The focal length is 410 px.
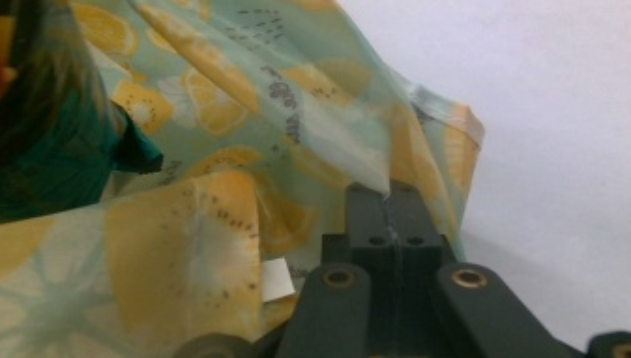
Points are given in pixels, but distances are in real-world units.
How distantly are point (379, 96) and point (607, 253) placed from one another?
0.110 meters

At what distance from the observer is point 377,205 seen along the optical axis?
9.4 cm

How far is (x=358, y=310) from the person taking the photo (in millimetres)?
61

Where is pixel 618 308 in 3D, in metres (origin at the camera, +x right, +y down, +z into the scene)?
(0.106, 0.045, 0.134)

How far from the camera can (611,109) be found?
19.7cm

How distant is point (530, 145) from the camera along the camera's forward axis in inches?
7.62

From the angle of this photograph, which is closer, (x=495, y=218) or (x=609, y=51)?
(x=495, y=218)

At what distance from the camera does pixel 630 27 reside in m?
0.239

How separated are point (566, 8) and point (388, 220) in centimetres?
26.8

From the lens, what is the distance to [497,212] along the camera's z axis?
0.172 metres

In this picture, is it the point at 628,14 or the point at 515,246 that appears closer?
the point at 515,246

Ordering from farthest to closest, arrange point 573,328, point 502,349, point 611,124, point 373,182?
point 611,124, point 573,328, point 373,182, point 502,349

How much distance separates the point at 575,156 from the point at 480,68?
0.086 metres

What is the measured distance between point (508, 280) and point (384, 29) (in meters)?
0.214

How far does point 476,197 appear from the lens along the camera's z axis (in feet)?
0.590

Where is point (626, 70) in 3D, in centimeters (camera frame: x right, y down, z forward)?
(17.2, -6.0, 21.4)

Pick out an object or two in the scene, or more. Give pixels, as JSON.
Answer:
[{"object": "lemon-print fabric bag", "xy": [227, 150]}]

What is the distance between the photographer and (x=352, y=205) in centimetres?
9.4
